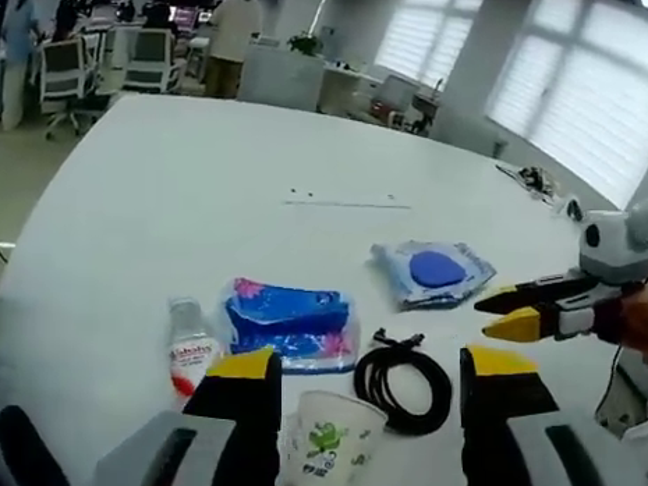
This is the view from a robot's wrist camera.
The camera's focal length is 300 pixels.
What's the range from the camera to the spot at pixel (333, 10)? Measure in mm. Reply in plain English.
Along the camera's viewing axis, the spot at pixel (333, 10) is 4997 millimeters out.
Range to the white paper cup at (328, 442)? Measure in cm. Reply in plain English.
The distance between the lens and the white paper cup at (328, 442) is 17.3 centimeters.
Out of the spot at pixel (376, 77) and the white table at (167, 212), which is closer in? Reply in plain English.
Of the spot at pixel (376, 77) and the white table at (167, 212), the one in front from the camera's view is the white table at (167, 212).
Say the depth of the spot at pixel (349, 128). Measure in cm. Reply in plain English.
Relative to the camera, the spot at pixel (349, 128) sits at a depth of 98.4 centimeters.
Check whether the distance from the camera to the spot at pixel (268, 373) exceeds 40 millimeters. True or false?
True
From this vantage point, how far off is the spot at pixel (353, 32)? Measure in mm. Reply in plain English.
From the lens, the spot at pixel (353, 32) is about 4487 millimeters away.
